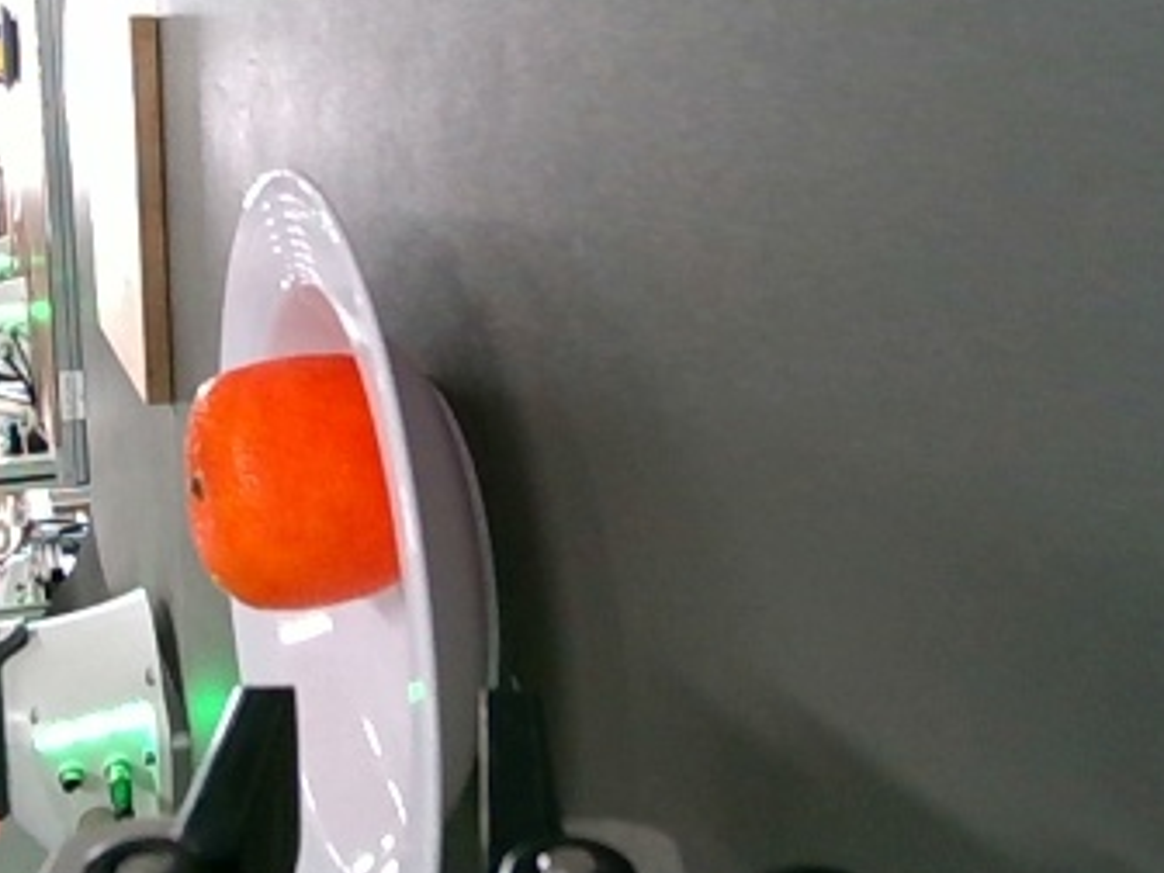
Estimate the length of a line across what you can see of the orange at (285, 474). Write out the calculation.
True span ≈ 6.2 cm
Endpoints: (270, 362), (305, 609)
Apparent span = √((305 - 270)² + (609 - 362)²) = 249 px
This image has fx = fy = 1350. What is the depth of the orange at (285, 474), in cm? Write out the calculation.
Depth = focal length × true span / apparent span = 1350 × 6.2 / 249 = 33.6 cm
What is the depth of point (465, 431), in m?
0.330
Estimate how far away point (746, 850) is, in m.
0.217
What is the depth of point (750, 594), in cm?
21.2
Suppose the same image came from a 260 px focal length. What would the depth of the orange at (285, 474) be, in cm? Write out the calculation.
Depth = focal length × true span / apparent span = 260 × 6.2 / 249 = 6.5 cm
